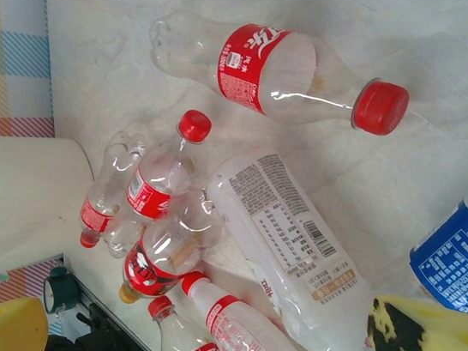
- gripper tip distance to the white-labelled bottle at 291,238: 15.3 cm
